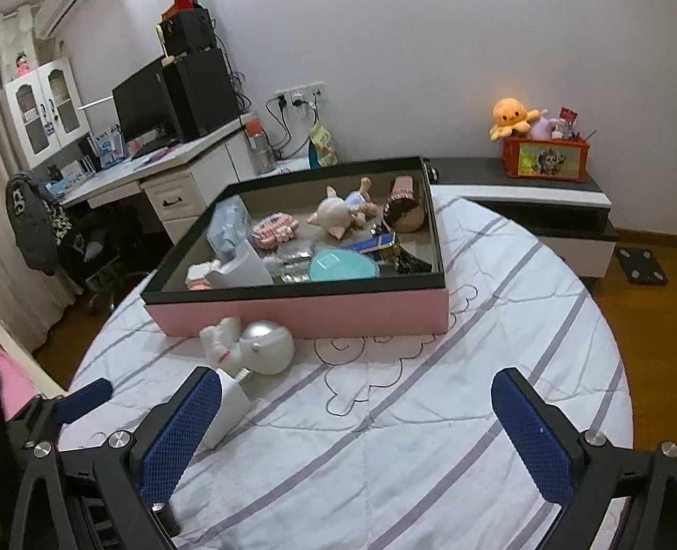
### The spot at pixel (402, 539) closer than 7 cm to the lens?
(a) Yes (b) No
b

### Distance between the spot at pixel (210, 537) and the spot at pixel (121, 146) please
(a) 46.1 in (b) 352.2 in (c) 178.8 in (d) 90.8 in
d

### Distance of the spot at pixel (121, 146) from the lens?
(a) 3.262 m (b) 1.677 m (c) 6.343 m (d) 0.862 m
b

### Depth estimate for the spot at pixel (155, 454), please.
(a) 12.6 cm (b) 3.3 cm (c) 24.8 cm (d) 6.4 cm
d

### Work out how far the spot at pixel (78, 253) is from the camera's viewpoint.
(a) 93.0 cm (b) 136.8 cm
b

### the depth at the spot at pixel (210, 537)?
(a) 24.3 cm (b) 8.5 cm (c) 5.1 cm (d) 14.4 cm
d

